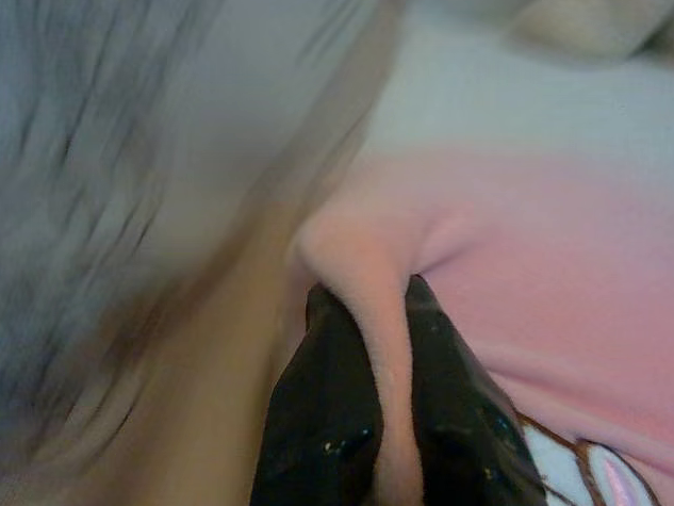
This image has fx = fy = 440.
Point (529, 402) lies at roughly 9.2 centimetres from the camera.
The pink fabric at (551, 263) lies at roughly 11.6 centimetres from the camera.
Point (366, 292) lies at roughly 7.0 centimetres from the camera.
